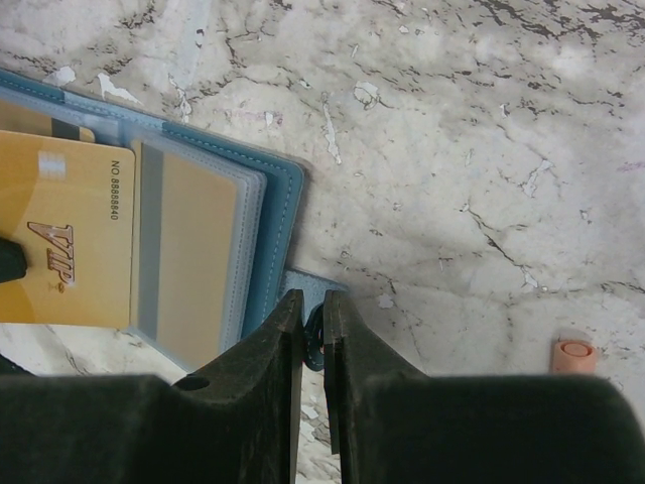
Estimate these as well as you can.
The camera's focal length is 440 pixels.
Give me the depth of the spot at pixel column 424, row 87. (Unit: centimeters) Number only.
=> 13.2
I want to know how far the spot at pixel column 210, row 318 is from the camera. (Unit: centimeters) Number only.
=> 17.4
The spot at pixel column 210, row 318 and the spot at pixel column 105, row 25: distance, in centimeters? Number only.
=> 11.4
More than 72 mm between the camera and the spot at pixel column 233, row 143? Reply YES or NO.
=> YES
